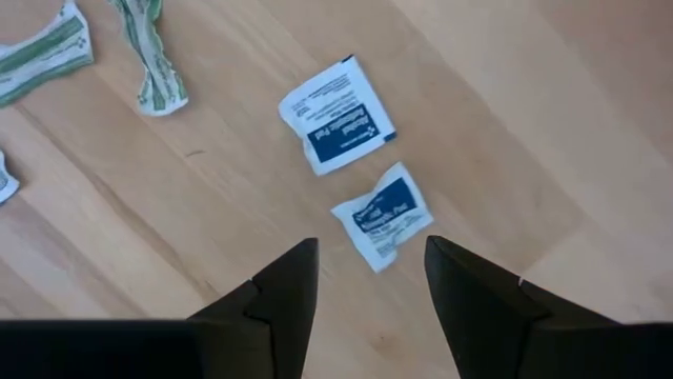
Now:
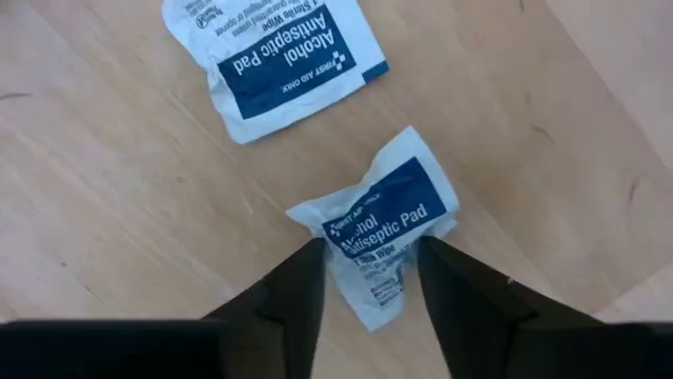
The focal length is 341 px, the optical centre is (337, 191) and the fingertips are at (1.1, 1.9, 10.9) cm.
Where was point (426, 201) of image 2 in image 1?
[407, 201]
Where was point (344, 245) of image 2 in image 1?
[362, 225]
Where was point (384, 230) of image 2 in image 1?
[384, 216]
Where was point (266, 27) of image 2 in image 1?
[332, 116]
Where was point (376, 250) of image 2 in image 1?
[380, 227]
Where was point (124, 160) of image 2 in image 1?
[253, 184]
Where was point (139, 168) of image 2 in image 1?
[260, 188]
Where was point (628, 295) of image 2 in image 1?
[543, 259]
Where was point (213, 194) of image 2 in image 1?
[300, 201]
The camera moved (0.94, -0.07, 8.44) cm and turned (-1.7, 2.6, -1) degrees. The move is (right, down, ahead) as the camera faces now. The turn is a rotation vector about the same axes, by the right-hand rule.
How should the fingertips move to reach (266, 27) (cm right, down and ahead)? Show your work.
Match in image 1: (332, 116)
Lens distortion: small
Corrected for the turn = (332, 116) rotated by (1.7, -2.6, 1) degrees = (318, 105)
Disparity in y = 105 - 27 = 78 px
Pixels from centre = 105 - 191 = -86 px
Depth = (focal length * move down - pixels from centre * move ahead) / disparity = (341 * (-0.07) - (-86) * 8.44) / 78 = (-23.87 - (-725.84)) / 78 = 701.97 / 78 = 9.0 cm
Right of the camera = (x - centre x) * depth / focal length = (266 - 337) * 9.0 / 341 = -1.9 cm
Down from the camera = (y - centre y) * depth / focal length = (27 - 191) * 9.0 / 341 = -4.3 cm
Offset = (right, down, depth) - fingertips = (-1.9, -4.3, 9.0) - (1.1, 1.9, 10.9) = (-3.0, -6.2, -1.9) cm
Between the fingers? no
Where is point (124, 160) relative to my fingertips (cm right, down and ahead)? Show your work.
Match in image 1: (253, 184)
Lens distortion: small
Corrected for the turn = (253, 184) rotated by (1.7, -2.6, 1) degrees = (237, 172)
Disparity in x = 237 - 124 = 113 px
Pixels from centre = 237 - 337 = -100 px
Depth = (focal length * move right - pixels from centre * move ahead) / disparity = (341 * 0.94 - (-100) * 8.44) / 113 = (320.54 - (-844)) / 113 = 1164.54 / 113 = 10.3 cm
Right of the camera = (x - centre x) * depth / focal length = (124 - 337) * 10.3 / 341 = -6.4 cm
Down from the camera = (y - centre y) * depth / focal length = (160 - 191) * 10.3 / 341 = -0.9 cm
Offset = (right, down, depth) - fingertips = (-6.4, -0.9, 10.3) - (1.1, 1.9, 10.9) = (-7.5, -2.8, -0.6) cm
Between the fingers? no
